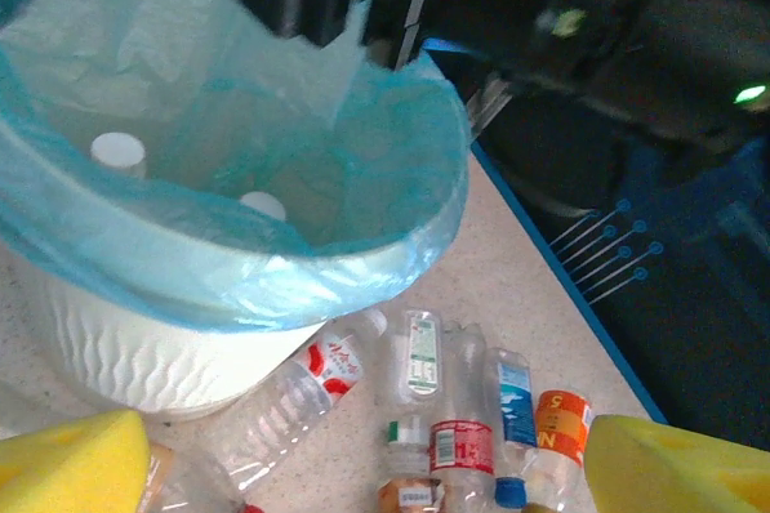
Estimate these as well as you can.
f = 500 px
(1) How far left/right must the TCP travel to sit in line with the light-blue bag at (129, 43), in millimetres? Tell me briefly.
Solution: Looks like 148 millimetres left.
(2) What depth does the camera see the light-blue bag at, in millimetres? Tell me briefly.
Solution: Around 311 millimetres.
(3) How far does the TCP still need to travel forward to reach the level of the pink-labelled bottle at (462, 429), in millimetres? Tell me briefly.
Solution: That'd be 286 millimetres.
(4) In this wrist-cam shot, is the pink-labelled bottle at (462, 429) right of the fingers? Write 1 for yes and 0 for no.
Solution: 1
